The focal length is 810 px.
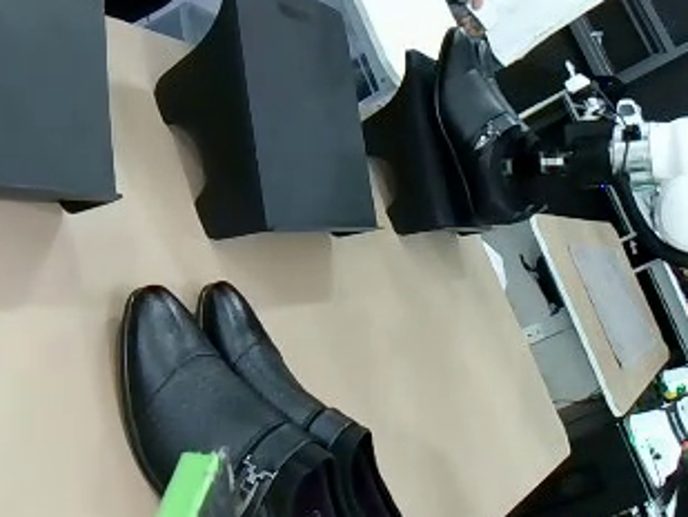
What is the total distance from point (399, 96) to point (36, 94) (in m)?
0.633

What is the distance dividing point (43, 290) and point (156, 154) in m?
0.208

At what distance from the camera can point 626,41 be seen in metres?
4.786

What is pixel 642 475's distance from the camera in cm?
198.9

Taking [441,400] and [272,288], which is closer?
[272,288]

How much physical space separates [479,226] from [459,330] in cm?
14.4

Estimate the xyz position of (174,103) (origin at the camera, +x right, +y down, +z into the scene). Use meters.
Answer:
(-0.157, -0.140, 0.722)

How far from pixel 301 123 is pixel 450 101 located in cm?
35.8

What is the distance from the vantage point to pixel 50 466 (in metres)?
0.464

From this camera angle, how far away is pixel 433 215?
1034 millimetres

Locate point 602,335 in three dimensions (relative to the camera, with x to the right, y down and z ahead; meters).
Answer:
(0.750, 0.228, 2.268)

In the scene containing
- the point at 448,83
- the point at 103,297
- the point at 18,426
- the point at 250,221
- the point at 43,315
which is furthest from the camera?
the point at 448,83

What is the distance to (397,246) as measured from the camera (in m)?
1.034

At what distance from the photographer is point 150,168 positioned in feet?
2.225

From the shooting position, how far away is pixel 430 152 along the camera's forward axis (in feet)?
3.394

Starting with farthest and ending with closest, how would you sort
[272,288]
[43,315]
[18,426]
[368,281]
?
[368,281], [272,288], [43,315], [18,426]

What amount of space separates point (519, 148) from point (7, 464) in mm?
817

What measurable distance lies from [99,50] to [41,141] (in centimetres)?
9.3

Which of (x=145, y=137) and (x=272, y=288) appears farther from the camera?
(x=272, y=288)

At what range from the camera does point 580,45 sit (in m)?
4.959

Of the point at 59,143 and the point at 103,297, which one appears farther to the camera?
the point at 103,297

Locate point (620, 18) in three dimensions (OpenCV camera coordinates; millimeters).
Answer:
(1740, -1544, 4799)

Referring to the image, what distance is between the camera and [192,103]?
71.6cm
